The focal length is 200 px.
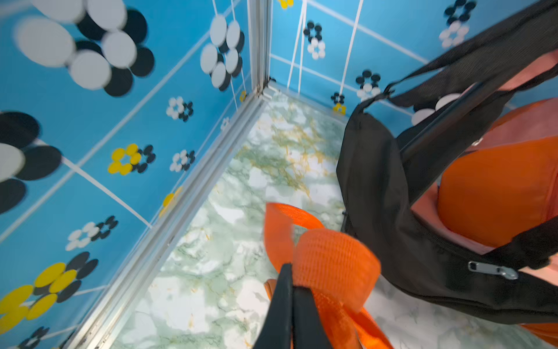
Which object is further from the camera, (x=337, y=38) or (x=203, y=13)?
(x=337, y=38)

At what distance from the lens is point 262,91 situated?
547 millimetres

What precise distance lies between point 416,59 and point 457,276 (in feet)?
1.155

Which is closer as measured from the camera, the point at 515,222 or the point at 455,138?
the point at 455,138

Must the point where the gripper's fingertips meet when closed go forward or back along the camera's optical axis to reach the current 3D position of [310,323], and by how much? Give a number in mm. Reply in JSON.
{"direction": "back", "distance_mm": 36}

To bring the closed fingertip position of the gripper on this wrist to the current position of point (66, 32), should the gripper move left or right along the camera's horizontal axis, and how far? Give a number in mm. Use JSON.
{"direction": "left", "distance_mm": 195}

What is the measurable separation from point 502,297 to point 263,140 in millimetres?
421

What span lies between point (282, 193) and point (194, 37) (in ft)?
0.985

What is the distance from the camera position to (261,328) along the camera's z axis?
0.196ft

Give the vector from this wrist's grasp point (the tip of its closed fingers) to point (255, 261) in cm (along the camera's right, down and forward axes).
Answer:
(-6.0, 11.7, 26.4)

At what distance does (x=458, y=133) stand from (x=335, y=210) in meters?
0.244

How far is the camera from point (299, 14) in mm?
399

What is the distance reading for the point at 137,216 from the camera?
34.7 cm

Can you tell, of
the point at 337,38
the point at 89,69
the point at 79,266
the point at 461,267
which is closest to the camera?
the point at 89,69

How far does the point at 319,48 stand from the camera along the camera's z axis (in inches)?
17.20

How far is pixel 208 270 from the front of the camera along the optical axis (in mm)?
343

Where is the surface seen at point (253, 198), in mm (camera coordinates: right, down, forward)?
(-72, 67, 405)

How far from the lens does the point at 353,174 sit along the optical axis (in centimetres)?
34.0

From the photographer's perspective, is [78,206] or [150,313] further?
[150,313]

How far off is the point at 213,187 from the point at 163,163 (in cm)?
9.9

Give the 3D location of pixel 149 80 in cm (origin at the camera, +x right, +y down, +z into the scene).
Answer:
(-18.8, -10.6, 26.3)

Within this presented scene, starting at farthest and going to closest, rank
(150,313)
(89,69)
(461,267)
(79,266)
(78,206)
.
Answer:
(150,313)
(79,266)
(78,206)
(461,267)
(89,69)

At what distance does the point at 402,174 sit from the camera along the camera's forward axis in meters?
0.279

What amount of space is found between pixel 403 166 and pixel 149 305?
0.451m

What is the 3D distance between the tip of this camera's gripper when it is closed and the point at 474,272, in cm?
24.4

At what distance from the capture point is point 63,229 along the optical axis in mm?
238

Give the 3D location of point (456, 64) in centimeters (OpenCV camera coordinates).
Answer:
(15.7, -8.7, 18.3)
